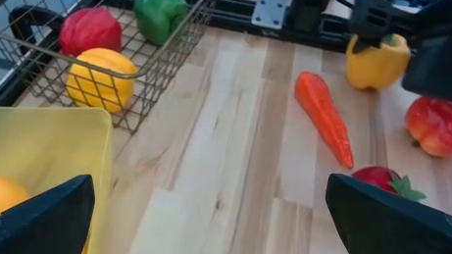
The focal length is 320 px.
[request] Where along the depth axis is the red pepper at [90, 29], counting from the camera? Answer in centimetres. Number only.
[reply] 42.9
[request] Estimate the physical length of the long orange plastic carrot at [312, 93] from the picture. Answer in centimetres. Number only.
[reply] 12.3
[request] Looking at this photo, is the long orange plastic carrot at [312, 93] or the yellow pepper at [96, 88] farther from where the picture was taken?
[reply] long orange plastic carrot
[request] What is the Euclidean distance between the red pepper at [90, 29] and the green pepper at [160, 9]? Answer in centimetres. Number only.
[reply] 10.7
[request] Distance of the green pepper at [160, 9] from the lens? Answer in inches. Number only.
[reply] 18.3
